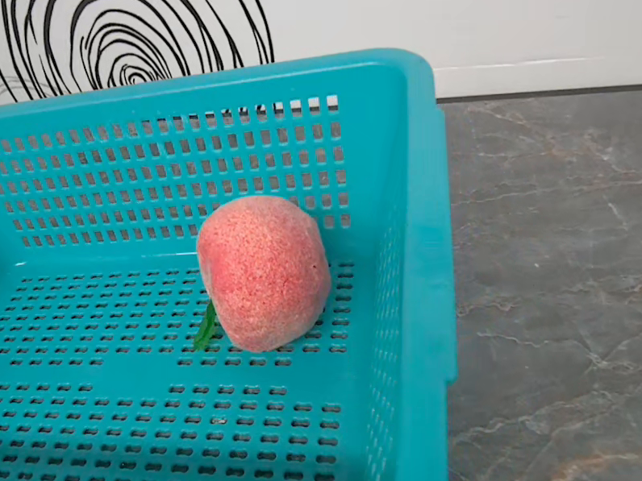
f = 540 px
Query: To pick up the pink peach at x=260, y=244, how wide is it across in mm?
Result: 63 mm.
